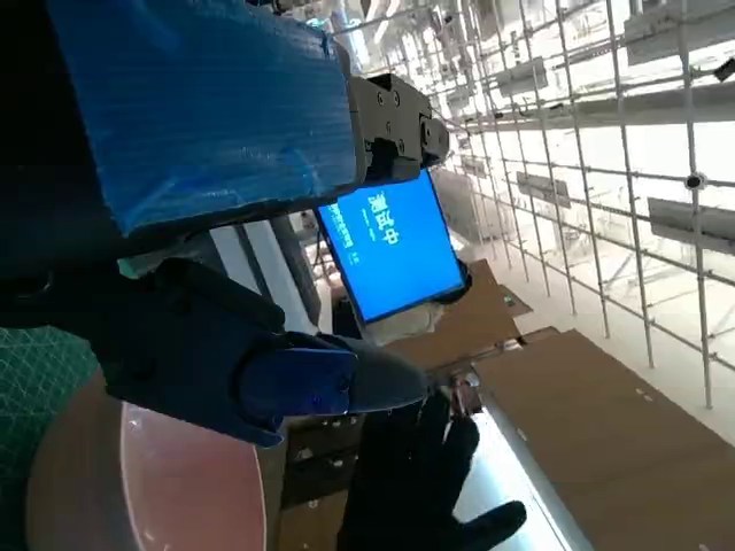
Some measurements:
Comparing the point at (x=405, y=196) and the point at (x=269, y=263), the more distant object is the point at (x=405, y=196).
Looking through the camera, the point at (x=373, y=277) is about 1.36 m away.
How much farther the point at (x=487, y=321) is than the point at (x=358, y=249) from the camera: 2.56 m.
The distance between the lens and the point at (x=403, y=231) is 1.35 m.
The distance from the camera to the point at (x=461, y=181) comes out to 6.36 m.
